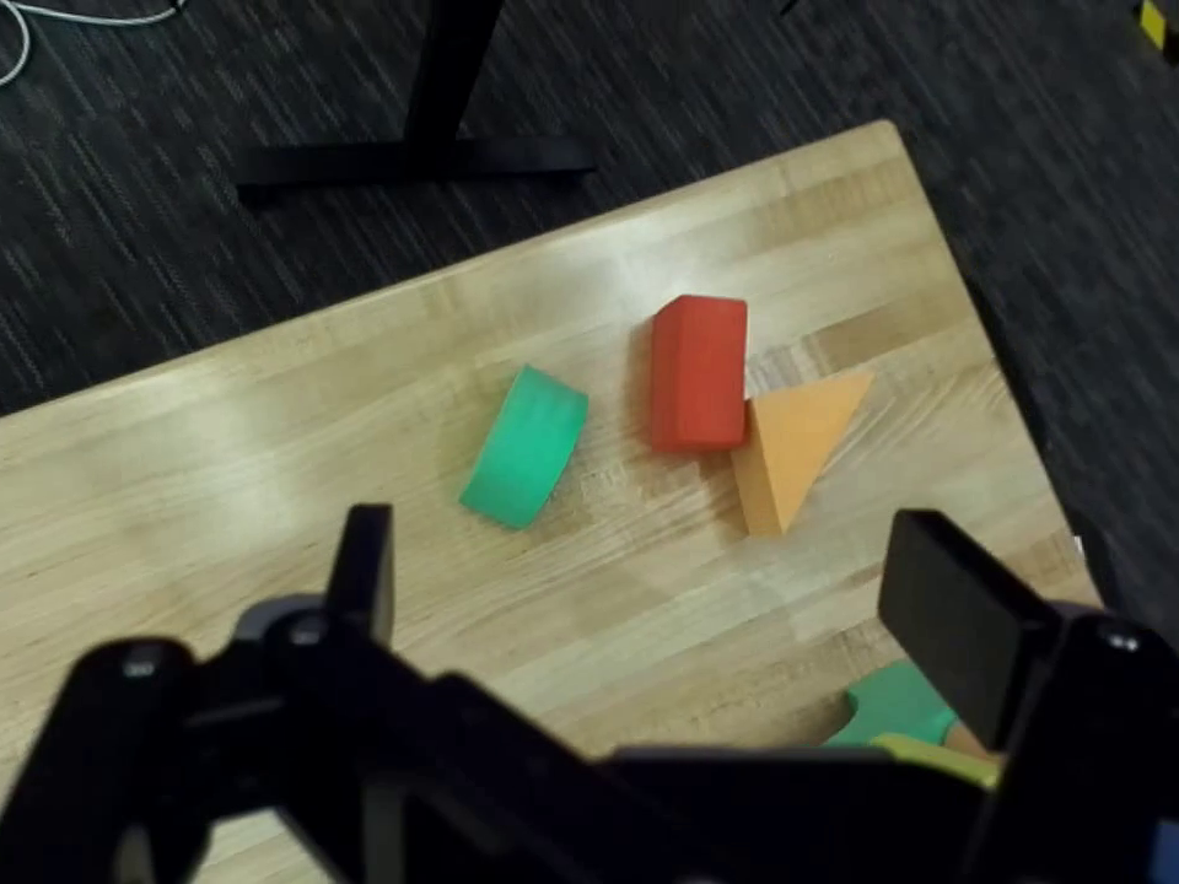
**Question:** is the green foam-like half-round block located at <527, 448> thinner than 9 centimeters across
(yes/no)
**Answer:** Yes.

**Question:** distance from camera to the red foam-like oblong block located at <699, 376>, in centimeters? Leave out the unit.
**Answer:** 45.4

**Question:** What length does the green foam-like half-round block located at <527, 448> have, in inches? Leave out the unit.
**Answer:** 3.1

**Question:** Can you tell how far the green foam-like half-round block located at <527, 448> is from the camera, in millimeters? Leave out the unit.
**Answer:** 436

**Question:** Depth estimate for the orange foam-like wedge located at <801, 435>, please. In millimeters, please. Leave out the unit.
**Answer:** 462

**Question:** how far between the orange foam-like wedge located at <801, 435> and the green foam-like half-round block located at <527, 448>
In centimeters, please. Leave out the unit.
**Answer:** 14.4

